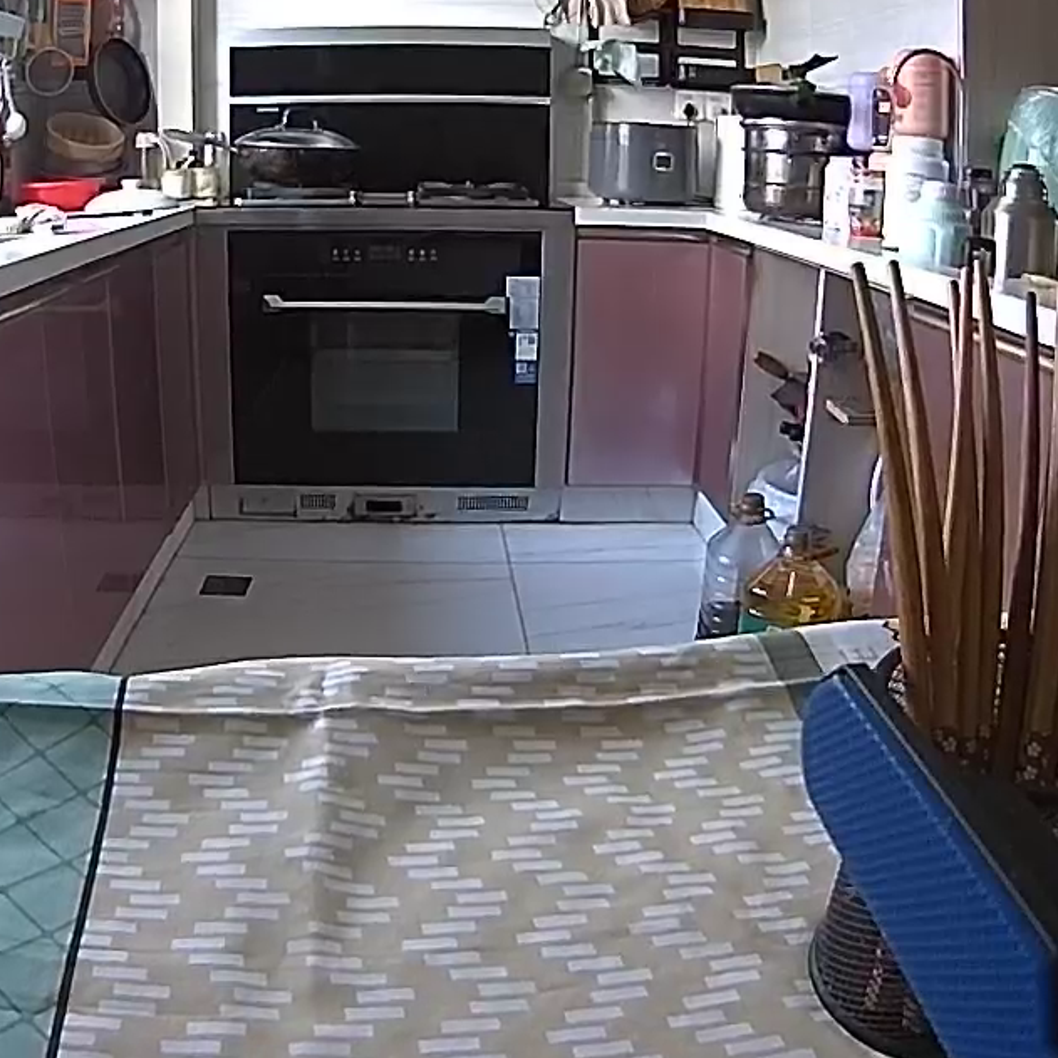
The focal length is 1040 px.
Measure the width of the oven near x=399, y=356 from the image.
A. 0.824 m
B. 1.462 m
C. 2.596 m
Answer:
A
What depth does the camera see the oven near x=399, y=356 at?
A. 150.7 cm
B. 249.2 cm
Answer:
B
